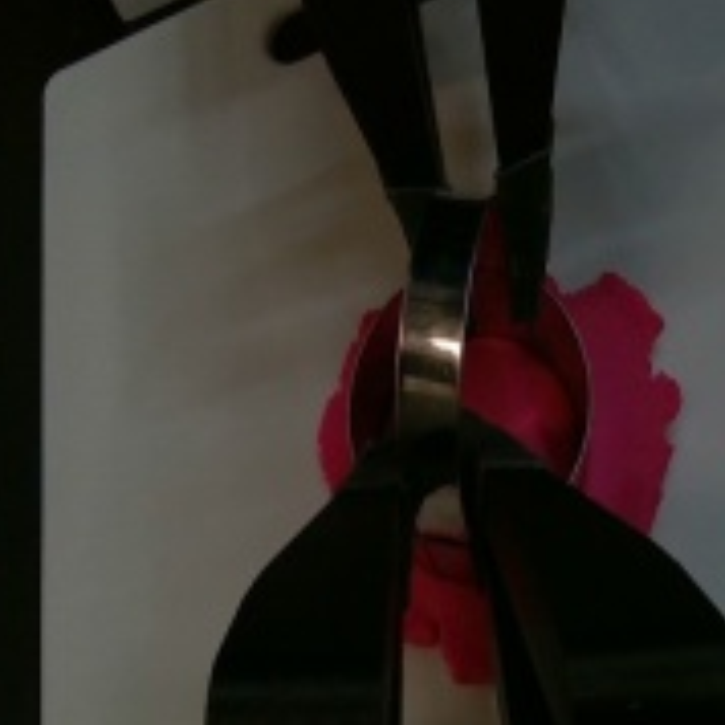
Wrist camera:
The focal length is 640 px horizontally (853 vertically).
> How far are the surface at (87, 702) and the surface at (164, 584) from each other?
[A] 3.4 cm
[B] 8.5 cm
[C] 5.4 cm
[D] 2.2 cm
A
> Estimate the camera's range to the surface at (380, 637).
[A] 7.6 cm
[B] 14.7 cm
A
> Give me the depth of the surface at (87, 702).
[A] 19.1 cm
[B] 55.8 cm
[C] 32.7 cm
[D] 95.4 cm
A
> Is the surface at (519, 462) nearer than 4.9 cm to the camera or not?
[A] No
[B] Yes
A
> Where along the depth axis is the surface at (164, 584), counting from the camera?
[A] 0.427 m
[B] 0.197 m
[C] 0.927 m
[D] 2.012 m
B
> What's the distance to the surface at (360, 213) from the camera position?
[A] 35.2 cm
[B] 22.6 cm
B
